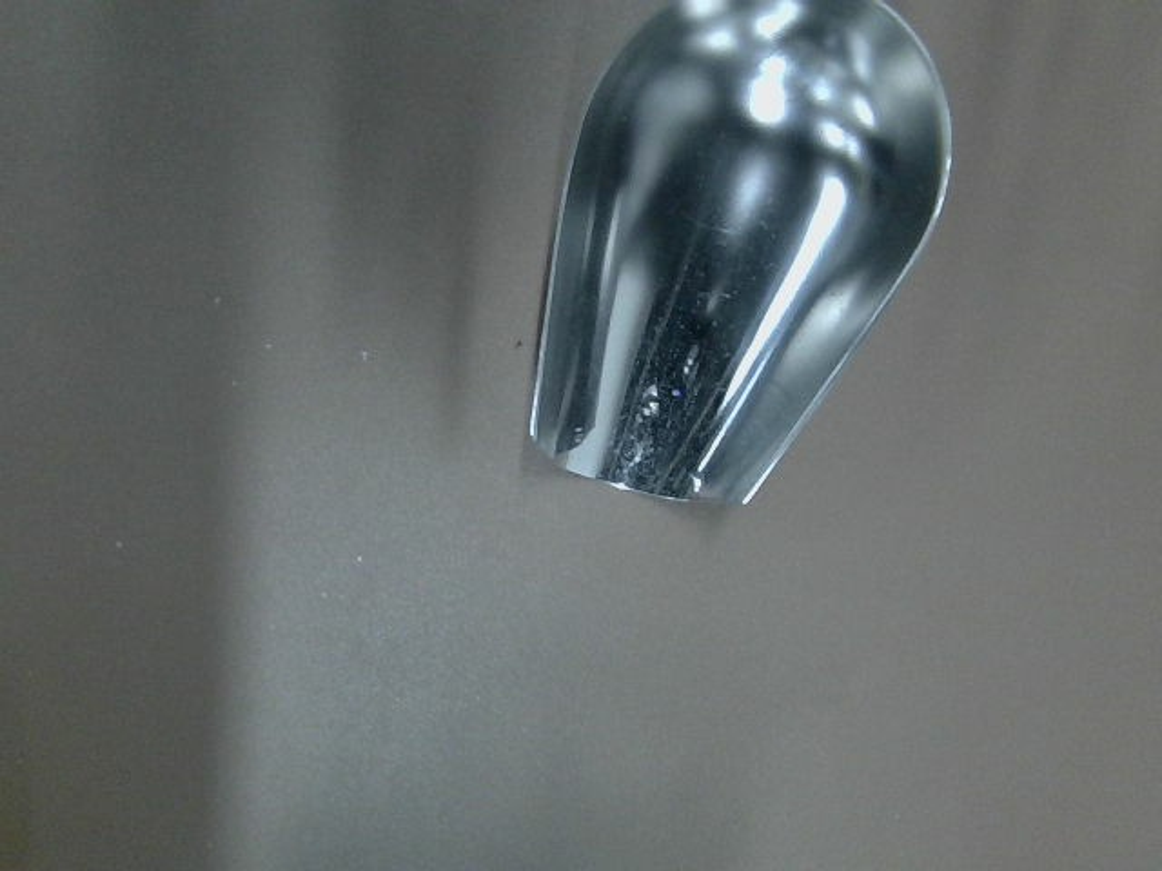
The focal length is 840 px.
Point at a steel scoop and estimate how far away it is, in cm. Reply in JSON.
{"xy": [765, 153], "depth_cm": 22.4}
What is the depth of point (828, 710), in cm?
30.0
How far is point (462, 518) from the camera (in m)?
0.265
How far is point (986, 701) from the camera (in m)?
0.308
